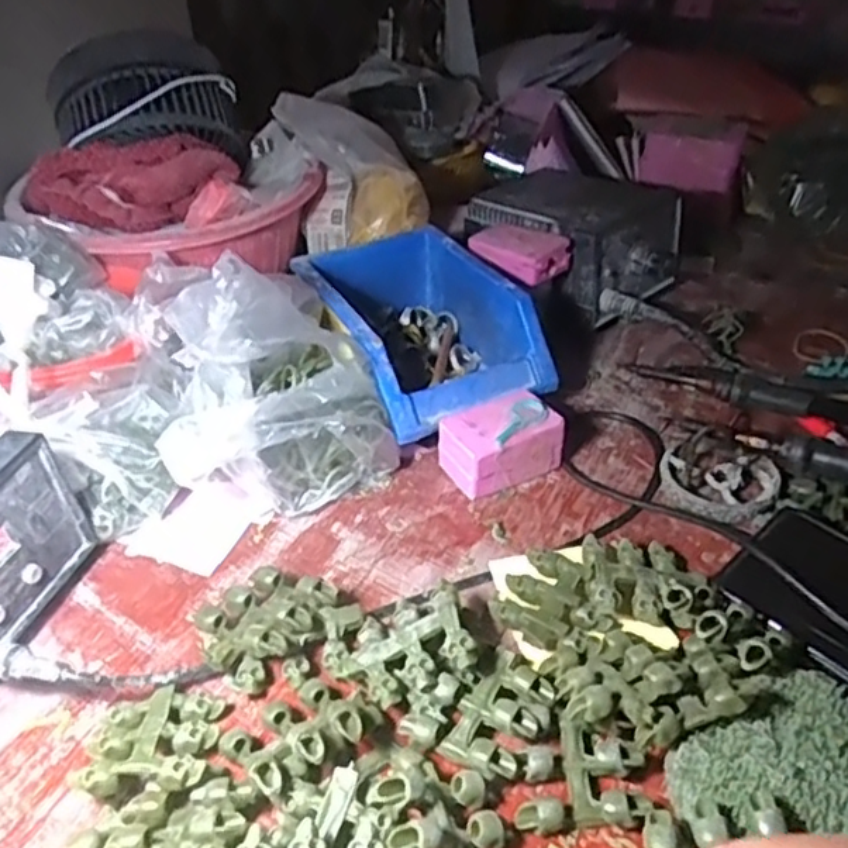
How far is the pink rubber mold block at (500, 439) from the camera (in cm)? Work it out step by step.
Edge pixels: (438, 463), (563, 418)
True span ≈ 8.4 cm
Span in pixels = √((563 - 438)² + (463 - 418)²) = 133 px
Focal length ≈ 810 px
Depth = focal length · true span / span in pixels = 810 · 8.4 / 133 = 51.2 cm
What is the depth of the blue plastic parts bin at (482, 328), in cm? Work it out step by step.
Edge pixels: (290, 266), (558, 385)
True span ≈ 21.4 cm
Span in pixels = √((558 - 290)² + (385 - 266)²) = 293 px
Depth = focal length · true span / span in pixels = 810 · 21.4 / 293 = 59.2 cm
